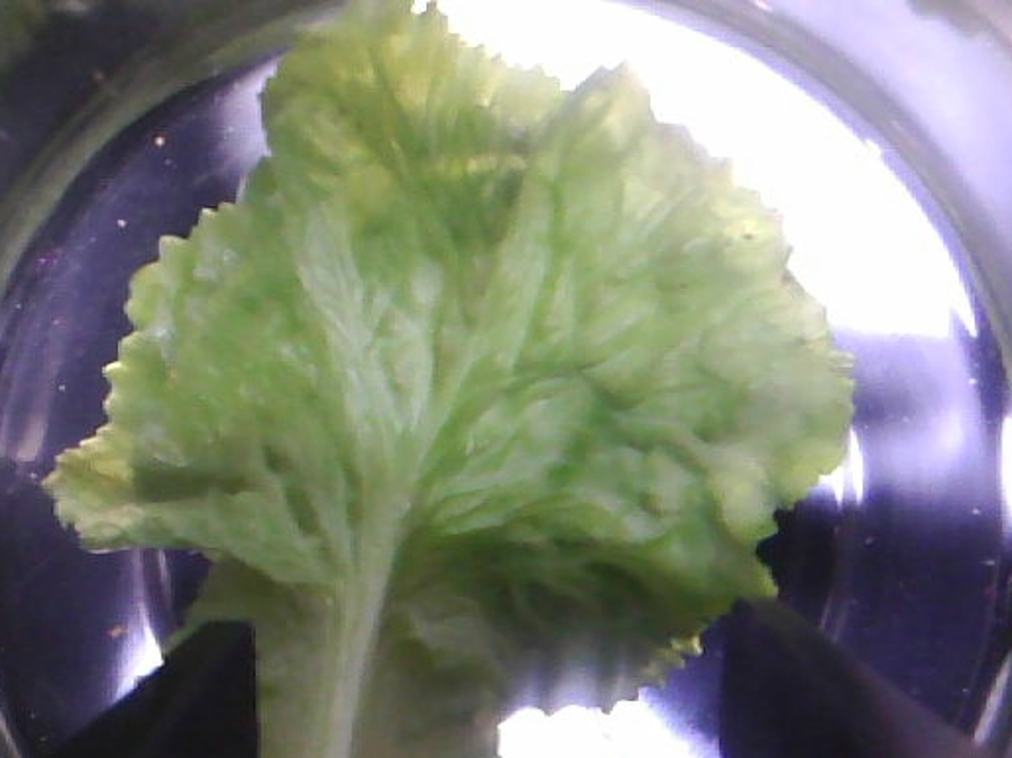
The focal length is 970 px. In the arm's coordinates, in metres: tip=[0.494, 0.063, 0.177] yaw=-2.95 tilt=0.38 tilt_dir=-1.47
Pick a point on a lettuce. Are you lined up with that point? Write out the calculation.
Lettuce: at (478, 393)
Where the gripper would land: (472, 619)
Gap right in the image: about 0.000 m
Gap up in the image: about 0.035 m
Image right, in the arm's axes = (cos(yaw), sin(yaw)) = (cos(-2.95), sin(-2.95)) = (-0.982, -0.190)
Image up, in the arm's axes = (-sin(yaw), cos(yaw)) = (0.190, -0.982)
Move = gap right * image right + gap up * image up = 0.000 * (-0.982, -0.190) + 0.035 * (0.190, -0.982) = (0.007, -0.034) m
Target = tip + move = (0.494, 0.063) + (0.007, -0.034) = (0.501, 0.029) m
Length of the move = sqrt(0.007^2 + (-0.034)^2) = 0.035 m
Lined up (within 0.02 m)? 0.035 >= 0.02, so no
